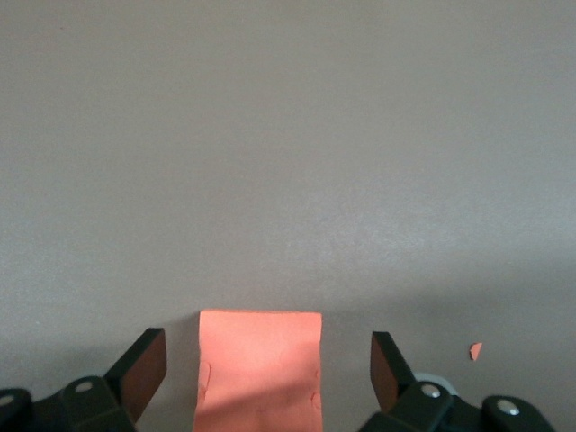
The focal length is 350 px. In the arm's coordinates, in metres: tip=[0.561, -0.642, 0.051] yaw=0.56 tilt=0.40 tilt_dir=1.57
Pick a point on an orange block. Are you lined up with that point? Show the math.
Orange block: pixel (258, 377)
Spot straight below the gripper: (269, 351)
Gap right in the picture ≈ -0.005 m
Gap up in the picture ≈ -0.011 m
Picture right, in the arm's axes = (cos(yaw), sin(yaw)) = (cos(0.56), sin(0.56)) = (0.847, 0.531)
Picture up, in the arm's axes = (-sin(yaw), cos(yaw)) = (-0.531, 0.847)
Move = gap right × picture right + gap up × picture up = -0.005 × (0.847, 0.531) + (-0.011) × (-0.531, 0.847) = (0.002, -0.012) m
Goal = tip + move = (0.561, -0.642) + (0.002, -0.012) = (0.563, -0.654) m
Length of the move = √(0.002² + (-0.012)²) = 0.012 m
Lined up (within 0.02 m)? 0.012 < 0.02, so yes
